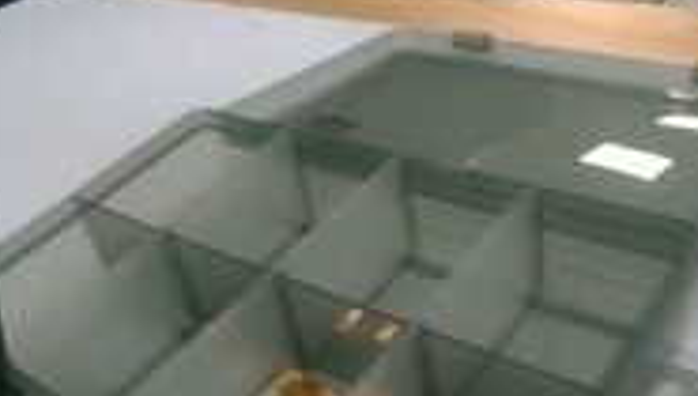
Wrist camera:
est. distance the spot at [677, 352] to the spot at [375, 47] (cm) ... 23.4
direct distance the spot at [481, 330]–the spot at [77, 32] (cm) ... 41.3
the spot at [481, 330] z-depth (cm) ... 23.5
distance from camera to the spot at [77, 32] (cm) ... 55.2
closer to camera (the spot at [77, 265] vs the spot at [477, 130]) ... spot at [77, 265]
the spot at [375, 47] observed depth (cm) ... 41.8
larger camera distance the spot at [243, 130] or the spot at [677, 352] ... spot at [243, 130]
